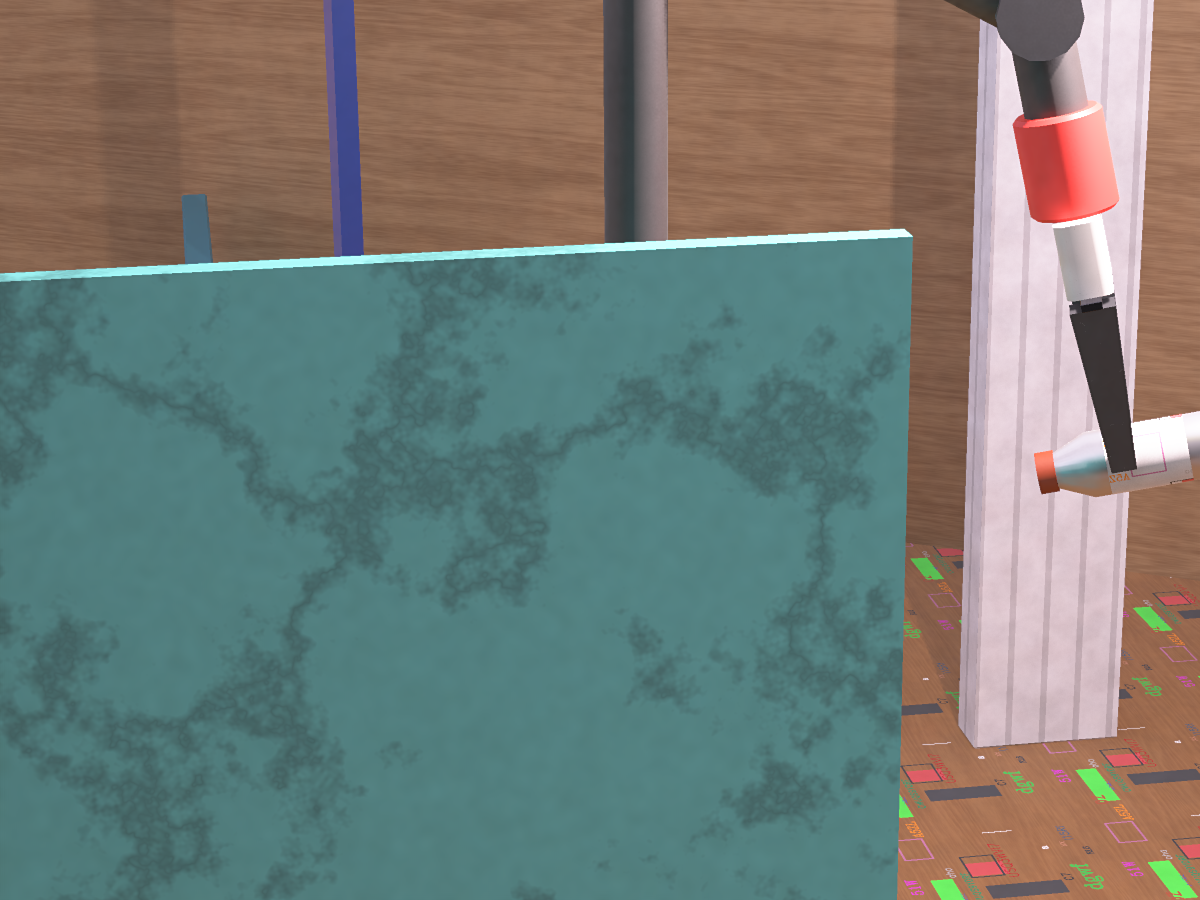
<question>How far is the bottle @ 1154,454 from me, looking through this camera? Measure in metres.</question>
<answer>1.90 m.</answer>
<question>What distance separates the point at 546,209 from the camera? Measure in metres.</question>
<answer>5.11 m.</answer>
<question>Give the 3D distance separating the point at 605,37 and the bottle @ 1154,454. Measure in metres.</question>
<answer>0.48 m.</answer>
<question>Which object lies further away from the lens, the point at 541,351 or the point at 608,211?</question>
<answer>The point at 608,211.</answer>
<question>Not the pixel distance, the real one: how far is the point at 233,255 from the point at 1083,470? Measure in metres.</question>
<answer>3.70 m.</answer>
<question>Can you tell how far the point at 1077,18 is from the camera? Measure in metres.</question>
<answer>1.81 m.</answer>
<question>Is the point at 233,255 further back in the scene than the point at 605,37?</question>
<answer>Yes.</answer>
